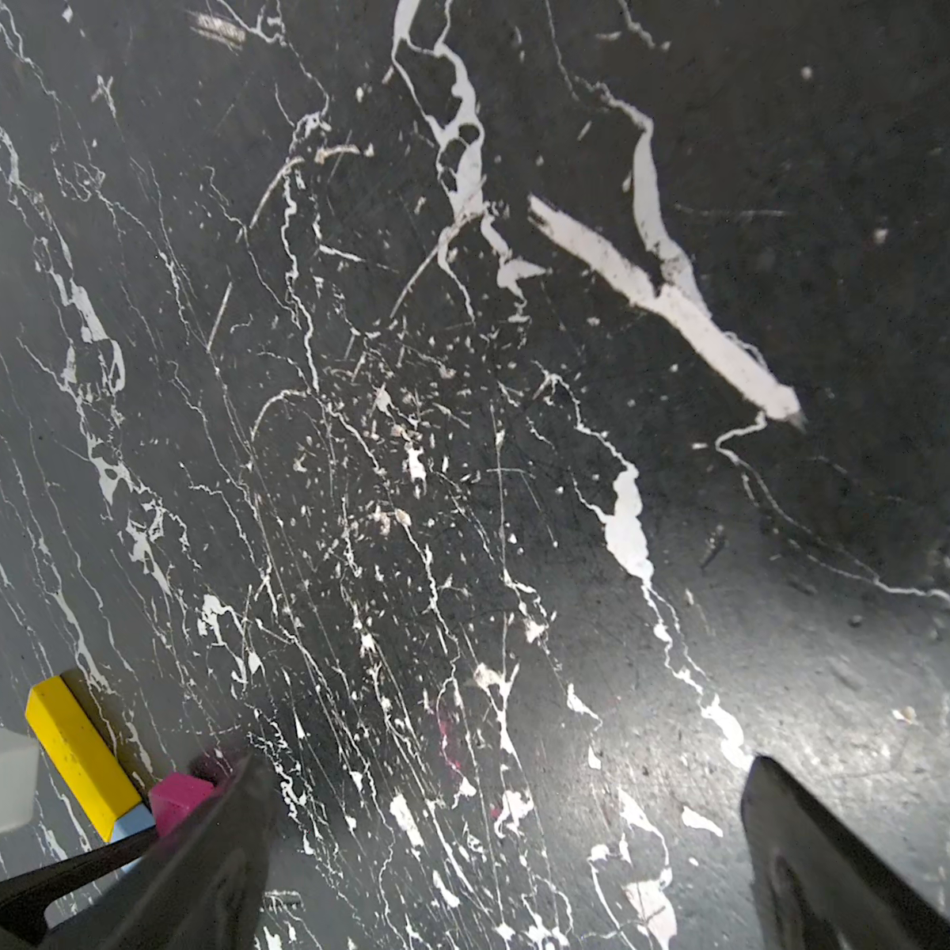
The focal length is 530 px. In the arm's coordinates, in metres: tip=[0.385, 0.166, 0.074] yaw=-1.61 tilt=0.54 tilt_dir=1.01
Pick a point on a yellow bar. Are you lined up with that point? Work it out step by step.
Yellow bar: pixel (66, 734)
Where the gripper would land: (616, 634)
Gap right in the picture ≈ -0.303 m
Gap up in the picture ≈ -0.123 m
Picture right, in the arm's axes = (cos(yaw), sin(yaw)) = (cos(-1.61), sin(-1.61)) = (-0.039, -0.999)
Picture up, in the arm's axes = (-sin(yaw), cos(yaw)) = (0.999, -0.039)
Move = gap right × picture right + gap up × picture up = -0.303 × (-0.039, -0.999) + (-0.123) × (0.999, -0.039) = (-0.111, 0.307) m
Target = tip + move = (0.385, 0.166) + (-0.111, 0.307) = (0.274, 0.473) m
Length of the move = √((-0.111)² + 0.307²) = 0.326 m
Lined up (within 0.02 m)? 0.326 ≥ 0.02, so no
